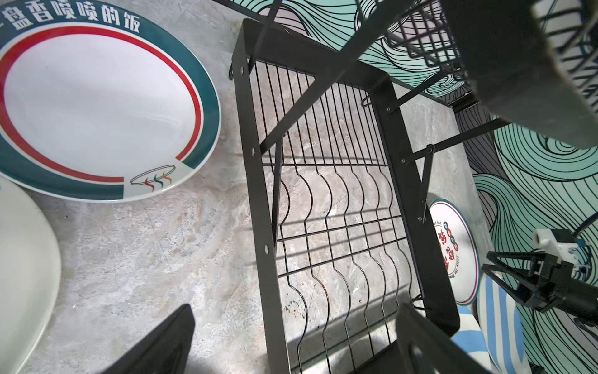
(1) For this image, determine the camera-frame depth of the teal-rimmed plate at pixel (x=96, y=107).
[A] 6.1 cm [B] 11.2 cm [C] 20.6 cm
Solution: [C] 20.6 cm
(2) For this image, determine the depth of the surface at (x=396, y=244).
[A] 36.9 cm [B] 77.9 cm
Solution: [A] 36.9 cm
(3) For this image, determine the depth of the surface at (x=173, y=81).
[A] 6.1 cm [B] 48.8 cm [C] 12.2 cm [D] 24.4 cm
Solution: [D] 24.4 cm
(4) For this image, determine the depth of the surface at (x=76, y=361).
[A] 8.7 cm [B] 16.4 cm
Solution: [B] 16.4 cm
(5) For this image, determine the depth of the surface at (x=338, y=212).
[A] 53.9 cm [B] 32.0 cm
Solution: [B] 32.0 cm
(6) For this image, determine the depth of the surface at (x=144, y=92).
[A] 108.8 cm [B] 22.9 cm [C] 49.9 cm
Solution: [B] 22.9 cm
